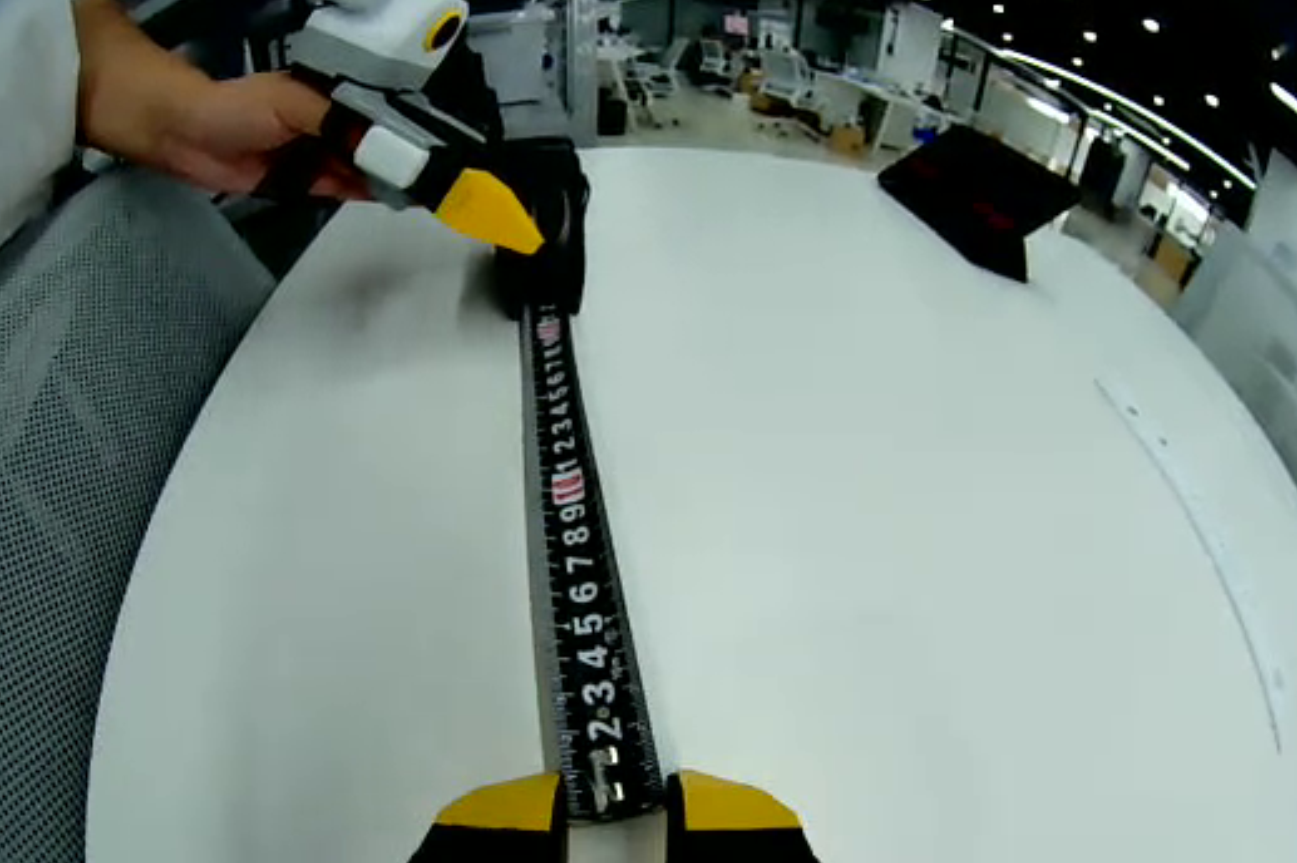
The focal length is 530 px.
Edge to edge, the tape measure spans 2.5 cm.
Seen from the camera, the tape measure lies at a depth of 14.5 cm.
